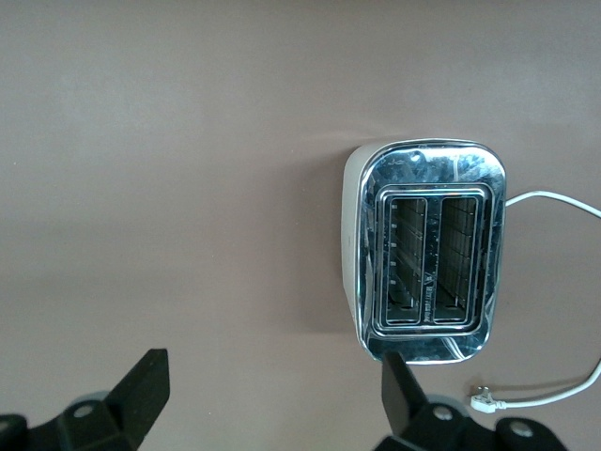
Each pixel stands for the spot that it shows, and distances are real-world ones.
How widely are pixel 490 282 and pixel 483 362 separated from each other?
29.6 centimetres

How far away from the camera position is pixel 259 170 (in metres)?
0.538

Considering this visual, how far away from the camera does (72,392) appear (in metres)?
0.620

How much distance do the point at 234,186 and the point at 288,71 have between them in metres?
0.181

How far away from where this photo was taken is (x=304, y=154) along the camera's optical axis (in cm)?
53.3

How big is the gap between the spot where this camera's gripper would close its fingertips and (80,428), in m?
0.083

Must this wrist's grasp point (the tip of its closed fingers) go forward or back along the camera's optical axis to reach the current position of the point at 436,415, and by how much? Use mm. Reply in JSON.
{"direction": "back", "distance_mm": 62}

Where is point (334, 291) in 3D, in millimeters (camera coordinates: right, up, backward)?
(51, -103, -581)

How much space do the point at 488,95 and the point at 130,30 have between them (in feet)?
1.673

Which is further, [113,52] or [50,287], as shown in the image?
[50,287]

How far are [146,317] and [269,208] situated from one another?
0.272 m

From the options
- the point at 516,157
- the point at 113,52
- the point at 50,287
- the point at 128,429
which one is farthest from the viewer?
the point at 50,287

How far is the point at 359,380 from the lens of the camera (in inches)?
24.27

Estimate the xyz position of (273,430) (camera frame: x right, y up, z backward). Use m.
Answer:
(-0.052, -0.361, -0.639)

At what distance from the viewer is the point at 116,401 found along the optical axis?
0.371 ft

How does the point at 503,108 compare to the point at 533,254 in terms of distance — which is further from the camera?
the point at 533,254

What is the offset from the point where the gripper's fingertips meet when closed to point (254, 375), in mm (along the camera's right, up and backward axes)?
(-71, -192, -450)

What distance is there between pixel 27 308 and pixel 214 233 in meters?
0.336

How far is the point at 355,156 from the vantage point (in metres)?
0.473

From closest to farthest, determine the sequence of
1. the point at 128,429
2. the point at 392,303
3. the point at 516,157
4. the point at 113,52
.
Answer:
the point at 128,429, the point at 392,303, the point at 113,52, the point at 516,157

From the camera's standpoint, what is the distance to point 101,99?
0.516 metres

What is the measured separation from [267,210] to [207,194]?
0.093 m

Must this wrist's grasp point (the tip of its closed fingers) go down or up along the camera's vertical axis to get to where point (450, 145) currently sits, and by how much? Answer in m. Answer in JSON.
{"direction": "up", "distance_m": 0.141}

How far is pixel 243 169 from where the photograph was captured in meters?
0.538

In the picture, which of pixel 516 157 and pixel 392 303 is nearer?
pixel 392 303

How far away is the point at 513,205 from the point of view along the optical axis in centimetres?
55.0

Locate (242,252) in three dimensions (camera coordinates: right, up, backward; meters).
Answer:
(-0.094, -0.039, -0.566)
